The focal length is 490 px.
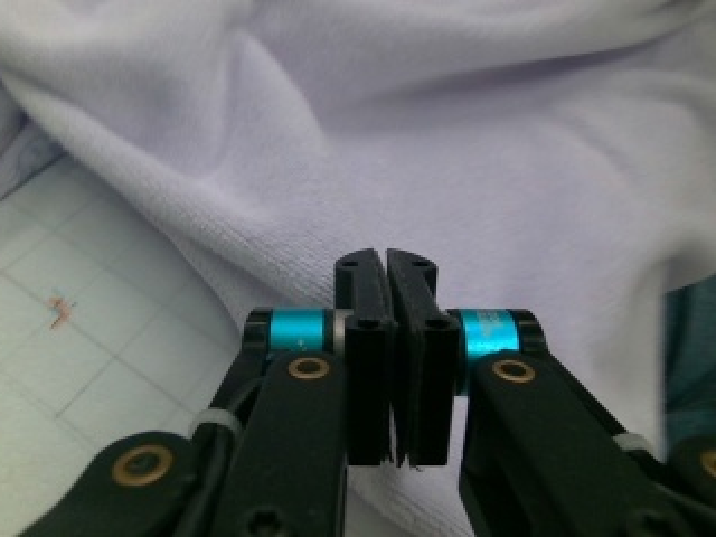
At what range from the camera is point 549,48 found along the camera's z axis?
7.15 inches

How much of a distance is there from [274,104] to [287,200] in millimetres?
38

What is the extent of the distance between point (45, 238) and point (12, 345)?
37 millimetres

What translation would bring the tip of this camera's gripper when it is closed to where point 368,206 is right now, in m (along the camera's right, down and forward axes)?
(-0.001, -0.027, 0.043)

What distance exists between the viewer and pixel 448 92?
183mm

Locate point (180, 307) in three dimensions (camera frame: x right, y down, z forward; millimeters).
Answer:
(-53, 12, 142)

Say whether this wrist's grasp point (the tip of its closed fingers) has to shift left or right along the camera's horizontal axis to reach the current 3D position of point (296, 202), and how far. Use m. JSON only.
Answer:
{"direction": "left", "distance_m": 0.020}

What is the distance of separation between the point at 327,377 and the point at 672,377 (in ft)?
0.99

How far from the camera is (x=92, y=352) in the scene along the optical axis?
0.430ft

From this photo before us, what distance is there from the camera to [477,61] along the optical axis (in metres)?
0.18

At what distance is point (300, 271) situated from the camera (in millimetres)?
111

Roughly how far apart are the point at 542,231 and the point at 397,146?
5.8 cm

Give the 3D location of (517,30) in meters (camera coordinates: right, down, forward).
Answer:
(0.057, -0.085, 0.176)

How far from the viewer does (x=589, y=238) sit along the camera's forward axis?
0.16 metres

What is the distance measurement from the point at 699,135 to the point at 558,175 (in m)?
0.07

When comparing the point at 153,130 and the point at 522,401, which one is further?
the point at 153,130

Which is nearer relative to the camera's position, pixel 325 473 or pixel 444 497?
pixel 325 473

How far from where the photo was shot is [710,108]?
192 mm

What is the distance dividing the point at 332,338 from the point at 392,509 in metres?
0.04

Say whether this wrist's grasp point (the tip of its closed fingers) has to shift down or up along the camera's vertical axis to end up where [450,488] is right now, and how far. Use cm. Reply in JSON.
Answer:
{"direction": "down", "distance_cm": 3.4}

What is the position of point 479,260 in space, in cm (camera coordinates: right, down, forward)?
(3.7, -0.2, 15.0)

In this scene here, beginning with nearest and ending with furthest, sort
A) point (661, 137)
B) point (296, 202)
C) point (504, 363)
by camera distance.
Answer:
point (504, 363), point (296, 202), point (661, 137)

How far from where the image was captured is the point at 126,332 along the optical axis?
13.6cm

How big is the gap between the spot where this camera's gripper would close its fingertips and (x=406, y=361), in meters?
0.03

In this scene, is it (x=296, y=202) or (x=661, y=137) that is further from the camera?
(x=661, y=137)

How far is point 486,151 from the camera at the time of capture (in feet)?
0.59

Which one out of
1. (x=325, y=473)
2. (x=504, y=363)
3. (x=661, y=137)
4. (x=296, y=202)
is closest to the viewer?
(x=325, y=473)
